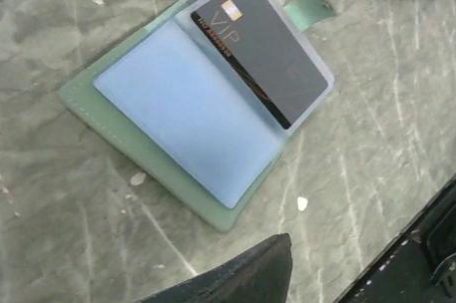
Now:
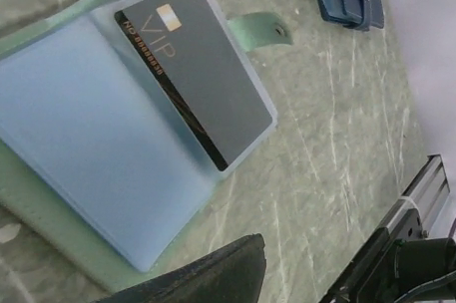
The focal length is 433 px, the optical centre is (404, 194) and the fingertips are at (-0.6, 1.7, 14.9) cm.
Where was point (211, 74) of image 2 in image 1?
[270, 51]
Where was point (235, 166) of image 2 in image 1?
[299, 126]
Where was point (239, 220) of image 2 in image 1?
[309, 171]
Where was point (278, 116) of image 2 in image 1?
[338, 81]
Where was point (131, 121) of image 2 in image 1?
[211, 94]
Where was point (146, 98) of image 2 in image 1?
[220, 75]
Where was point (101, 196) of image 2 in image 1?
[195, 153]
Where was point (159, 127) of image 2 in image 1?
[232, 97]
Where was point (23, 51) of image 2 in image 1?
[132, 51]
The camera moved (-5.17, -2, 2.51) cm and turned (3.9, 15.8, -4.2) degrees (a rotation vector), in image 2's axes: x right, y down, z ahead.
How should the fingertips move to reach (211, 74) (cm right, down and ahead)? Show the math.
Match in image 1: (270, 51)
Lens distortion: small
Corrected for the turn = (270, 51) rotated by (-3.9, -15.8, 4.2) degrees = (140, 52)
Disparity in x = 140 - 211 = -71 px
Pixels from centre = 140 - 404 = -264 px
Depth = (focal length × move right - pixels from centre × move ahead) / disparity = (433 × (-5.17) - (-264) × 2.51) / (-71) = (-2238.61 - (-662.64)) / (-71) = -1575.97 / (-71) = 22.2 cm
Right of the camera = (x - centre x) × depth / focal length = (211 - 404) × 22.2 / 433 = -9.9 cm
Down from the camera = (y - centre y) × depth / focal length = (74 - 194) × 22.2 / 433 = -6.2 cm
Offset = (right, down, depth) - fingertips = (-9.9, -6.2, 22.2) - (-0.6, 1.7, 14.9) = (-9.3, -7.9, 7.3) cm
Would closing now pinch that exact spot? no
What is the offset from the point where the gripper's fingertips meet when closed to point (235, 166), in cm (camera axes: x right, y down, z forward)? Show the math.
Match in image 1: (299, 126)
Lens distortion: small
Corrected for the turn = (299, 126) rotated by (-3.9, -15.8, 4.2) degrees = (167, 137)
Disparity in x = 167 - 235 = -68 px
Pixels from centre = 167 - 404 = -237 px
Depth = (focal length × move right - pixels from centre × move ahead) / disparity = (433 × (-5.17) - (-237) × 2.51) / (-68) = (-2238.61 - (-594.87)) / (-68) = -1643.74 / (-68) = 24.2 cm
Right of the camera = (x - centre x) × depth / focal length = (235 - 404) × 24.2 / 433 = -9.4 cm
Down from the camera = (y - centre y) × depth / focal length = (166 - 194) × 24.2 / 433 = -1.6 cm
Offset = (right, down, depth) - fingertips = (-9.4, -1.6, 24.2) - (-0.6, 1.7, 14.9) = (-8.8, -3.3, 9.3) cm
Would closing now pinch that exact spot? no
